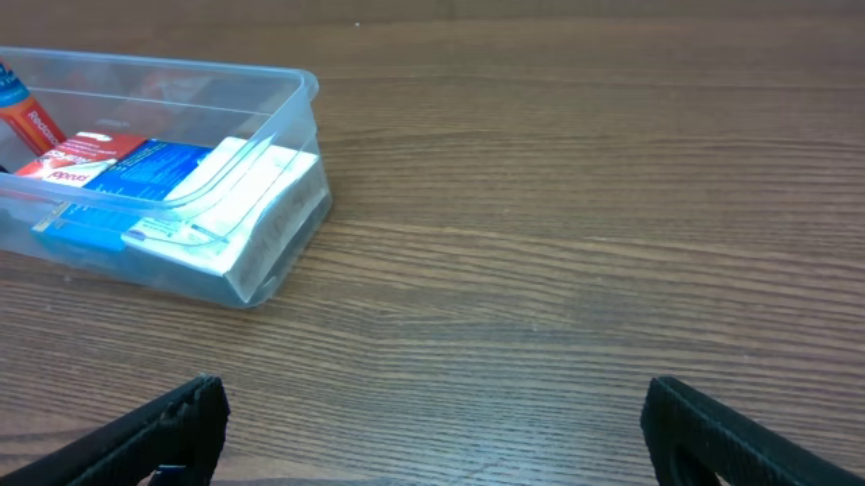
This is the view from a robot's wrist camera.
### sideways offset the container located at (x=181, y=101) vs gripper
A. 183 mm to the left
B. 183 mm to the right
A

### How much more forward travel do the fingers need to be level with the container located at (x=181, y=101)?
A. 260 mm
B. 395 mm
A

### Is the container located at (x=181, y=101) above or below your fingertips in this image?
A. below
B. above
B

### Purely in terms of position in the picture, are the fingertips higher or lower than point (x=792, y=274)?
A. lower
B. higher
A

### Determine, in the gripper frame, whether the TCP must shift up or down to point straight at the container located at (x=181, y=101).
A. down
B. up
B

